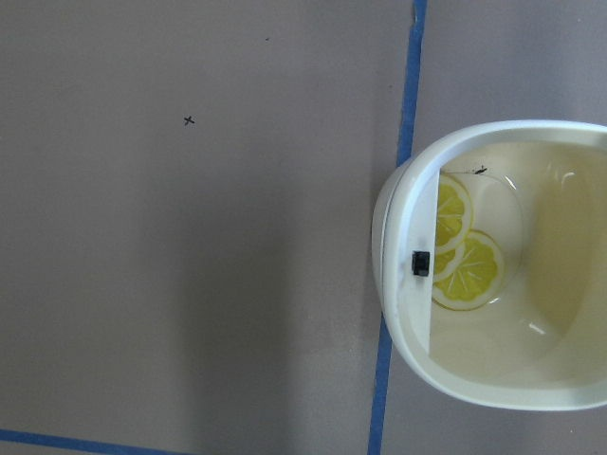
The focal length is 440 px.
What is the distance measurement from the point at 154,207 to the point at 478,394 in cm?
26.5

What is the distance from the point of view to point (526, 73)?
32.2cm

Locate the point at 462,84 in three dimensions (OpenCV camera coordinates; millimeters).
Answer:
(117, -105, 326)

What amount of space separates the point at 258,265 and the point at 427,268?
17.1 cm

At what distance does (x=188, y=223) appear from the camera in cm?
34.9

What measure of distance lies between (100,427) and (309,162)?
284 millimetres

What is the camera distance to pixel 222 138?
1.118 ft

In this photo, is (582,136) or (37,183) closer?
(582,136)

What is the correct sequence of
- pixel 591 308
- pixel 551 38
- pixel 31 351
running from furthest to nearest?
1. pixel 31 351
2. pixel 551 38
3. pixel 591 308

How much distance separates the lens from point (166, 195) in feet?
1.142

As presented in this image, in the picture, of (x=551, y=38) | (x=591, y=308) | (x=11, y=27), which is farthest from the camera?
(x=11, y=27)

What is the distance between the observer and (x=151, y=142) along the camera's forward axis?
345 millimetres

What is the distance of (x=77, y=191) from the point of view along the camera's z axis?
35.2cm

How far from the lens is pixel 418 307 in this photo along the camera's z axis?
0.211 m

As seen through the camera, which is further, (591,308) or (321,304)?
(321,304)

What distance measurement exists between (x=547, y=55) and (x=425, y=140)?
0.349 feet

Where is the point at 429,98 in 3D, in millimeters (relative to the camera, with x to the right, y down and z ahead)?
(93, -96, 328)

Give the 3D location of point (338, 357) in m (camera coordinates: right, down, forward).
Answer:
(0.027, 0.106, 0.351)

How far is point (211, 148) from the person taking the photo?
342mm

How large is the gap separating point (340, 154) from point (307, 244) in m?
0.074

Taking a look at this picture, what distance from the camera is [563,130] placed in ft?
0.632

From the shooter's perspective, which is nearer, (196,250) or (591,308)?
(591,308)

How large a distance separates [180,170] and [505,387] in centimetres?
26.6
